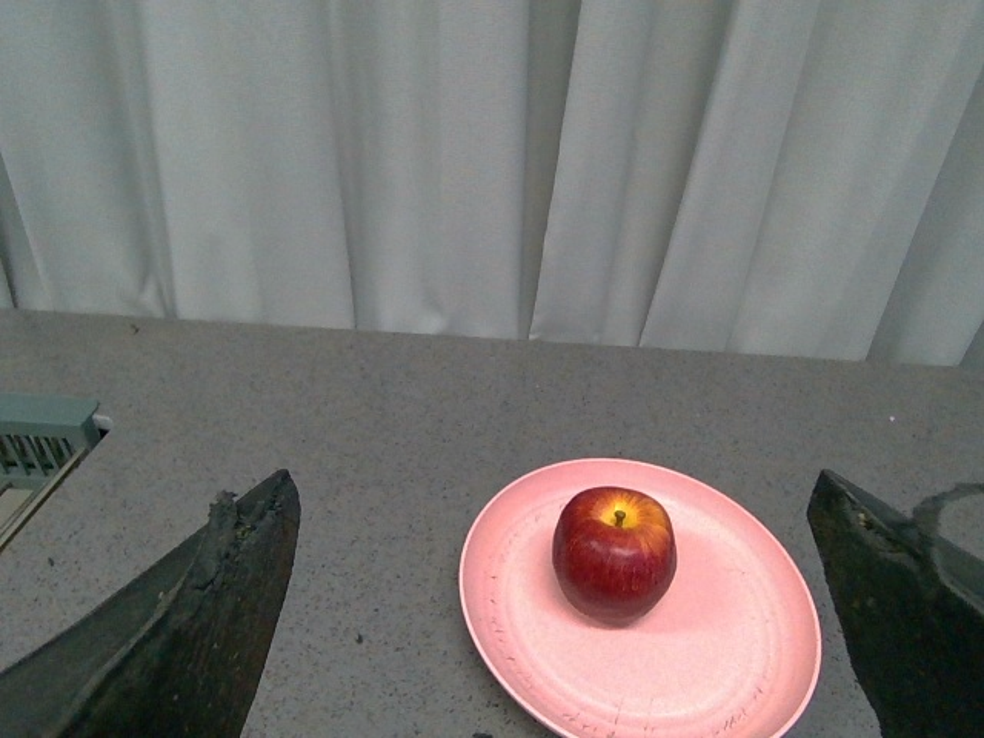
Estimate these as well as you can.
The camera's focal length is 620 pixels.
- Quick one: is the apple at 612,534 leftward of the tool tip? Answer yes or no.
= No.
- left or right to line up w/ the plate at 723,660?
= right
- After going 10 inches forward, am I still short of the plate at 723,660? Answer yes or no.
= No.
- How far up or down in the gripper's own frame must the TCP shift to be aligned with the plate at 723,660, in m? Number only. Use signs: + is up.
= -0.270
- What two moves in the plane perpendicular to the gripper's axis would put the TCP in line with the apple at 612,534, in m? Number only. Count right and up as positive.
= 0.062, -0.193
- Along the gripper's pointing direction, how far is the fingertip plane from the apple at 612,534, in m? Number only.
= 0.188
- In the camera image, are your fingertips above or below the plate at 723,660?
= Above.
